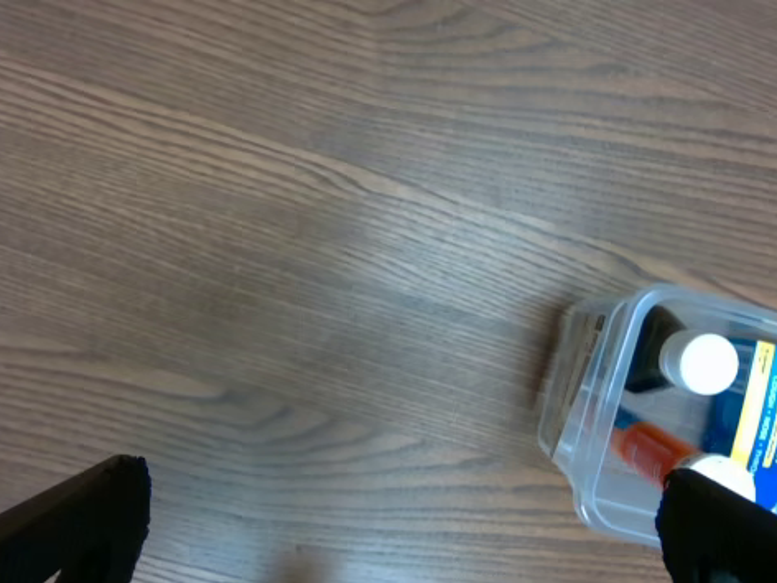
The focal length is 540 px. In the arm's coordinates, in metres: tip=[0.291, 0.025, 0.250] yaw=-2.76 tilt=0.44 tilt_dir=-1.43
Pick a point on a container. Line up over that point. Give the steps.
Container: at (581, 397)
Where the gripper would land: (357, 338)
Error right in the image ~ 0.119 m
Error up in the image ~ -0.024 m
Image right, in the arm's axes = (cos(yaw), sin(yaw)) = (cos(-2.76), sin(-2.76)) = (-0.928, -0.372)
Image up, in the arm's axes = (-sin(yaw), cos(yaw)) = (0.372, -0.928)
Move = error right * image right + error up * image up = 0.119 * (-0.928, -0.372) + (-0.024) * (0.372, -0.928) = (-0.119, -0.022) m
New position = tip + move = (0.291, 0.025) + (-0.119, -0.022) = (0.172, 0.003) m
Length of the move = sqrt((-0.119)**2 + (-0.022)**2) = 0.121 m
Lined up already (within 0.02 m)? 0.121 >= 0.02, so no
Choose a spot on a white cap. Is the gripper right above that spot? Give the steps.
White cap: at (698, 354)
Where the gripper would land: (357, 338)
Error right in the image ~ 0.159 m
Error up in the image ~ 0.004 m
Image right, in the arm's axes = (cos(yaw), sin(yaw)) = (cos(-2.76), sin(-2.76)) = (-0.928, -0.372)
Image up, in the arm's axes = (-sin(yaw), cos(yaw)) = (0.372, -0.928)
Move = error right * image right + error up * image up = 0.159 * (-0.928, -0.372) + 0.004 * (0.372, -0.928) = (-0.146, -0.063) m
New position = tip + move = (0.291, 0.025) + (-0.146, -0.063) = (0.145, -0.038) m
Length of the move = sqrt((-0.146)**2 + (-0.063)**2) = 0.159 m
Lined up (within 0.02 m)? 0.159 >= 0.02, so no
